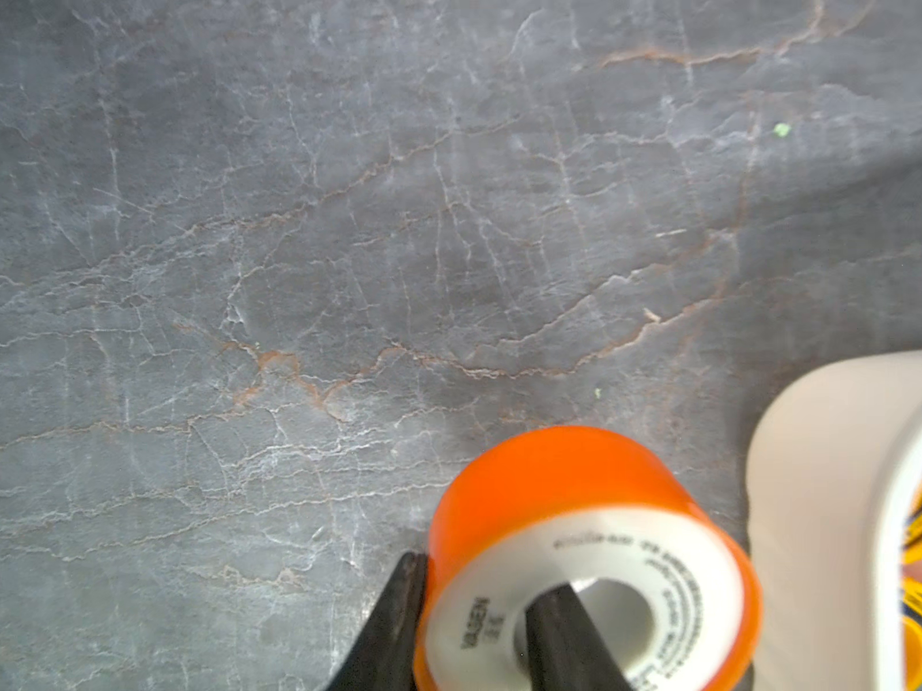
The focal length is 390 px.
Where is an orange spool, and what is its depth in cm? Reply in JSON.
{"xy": [584, 526], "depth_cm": 6.9}
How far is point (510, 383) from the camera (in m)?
0.151
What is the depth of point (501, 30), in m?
0.145
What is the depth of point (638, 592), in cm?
7.9
